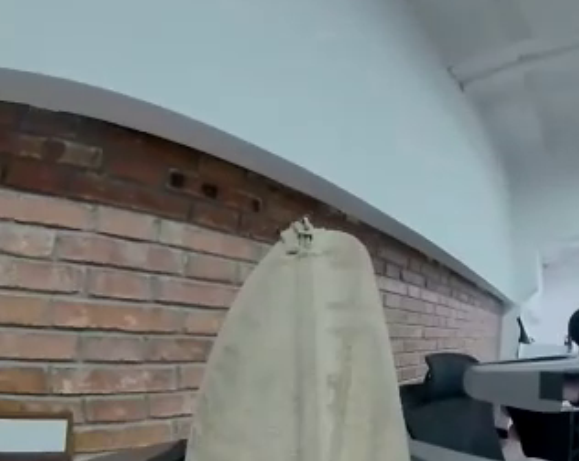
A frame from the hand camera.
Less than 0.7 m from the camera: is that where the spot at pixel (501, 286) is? no
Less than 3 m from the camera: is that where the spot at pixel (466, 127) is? yes
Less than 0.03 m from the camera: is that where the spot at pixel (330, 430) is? no
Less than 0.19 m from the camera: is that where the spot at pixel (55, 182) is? no
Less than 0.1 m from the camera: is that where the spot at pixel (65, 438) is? no
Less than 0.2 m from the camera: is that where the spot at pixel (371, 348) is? yes
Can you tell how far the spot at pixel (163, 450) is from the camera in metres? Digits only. 0.068
